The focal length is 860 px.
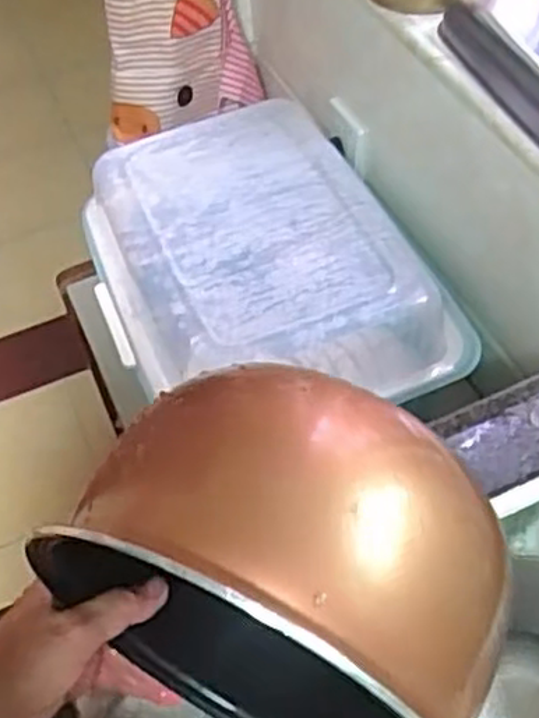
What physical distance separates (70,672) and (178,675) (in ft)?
0.255

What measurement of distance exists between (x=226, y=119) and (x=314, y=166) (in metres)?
0.135

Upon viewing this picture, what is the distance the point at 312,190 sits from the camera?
91.3 cm

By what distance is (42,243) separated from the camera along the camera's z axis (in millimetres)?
2085

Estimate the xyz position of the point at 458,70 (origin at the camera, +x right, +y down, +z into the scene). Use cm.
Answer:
(18.2, -28.0, 81.9)

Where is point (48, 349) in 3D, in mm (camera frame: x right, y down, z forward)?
(-461, -23, 1779)

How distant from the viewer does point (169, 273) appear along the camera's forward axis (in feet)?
2.765

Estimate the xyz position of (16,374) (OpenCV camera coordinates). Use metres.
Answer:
(-0.526, 0.029, 1.775)

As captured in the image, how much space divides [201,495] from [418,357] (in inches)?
19.86

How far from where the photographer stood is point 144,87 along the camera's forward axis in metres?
1.224

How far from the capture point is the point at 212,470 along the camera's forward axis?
0.408 m

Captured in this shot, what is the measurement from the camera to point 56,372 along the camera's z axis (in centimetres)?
175.7

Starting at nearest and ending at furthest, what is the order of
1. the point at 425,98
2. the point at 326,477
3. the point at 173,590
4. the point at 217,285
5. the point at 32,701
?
the point at 326,477, the point at 32,701, the point at 173,590, the point at 217,285, the point at 425,98

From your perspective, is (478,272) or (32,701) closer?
(32,701)

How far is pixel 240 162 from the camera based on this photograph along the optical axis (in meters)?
0.944

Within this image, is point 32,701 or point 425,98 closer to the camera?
point 32,701

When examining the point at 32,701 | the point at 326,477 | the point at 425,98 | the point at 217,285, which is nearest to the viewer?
the point at 326,477

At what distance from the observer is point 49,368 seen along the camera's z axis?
1763 millimetres

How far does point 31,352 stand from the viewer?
70.04 inches

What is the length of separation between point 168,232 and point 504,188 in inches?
13.87

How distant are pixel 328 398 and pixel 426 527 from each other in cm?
7.9

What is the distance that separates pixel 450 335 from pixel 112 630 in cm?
53.9

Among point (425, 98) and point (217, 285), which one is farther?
point (425, 98)
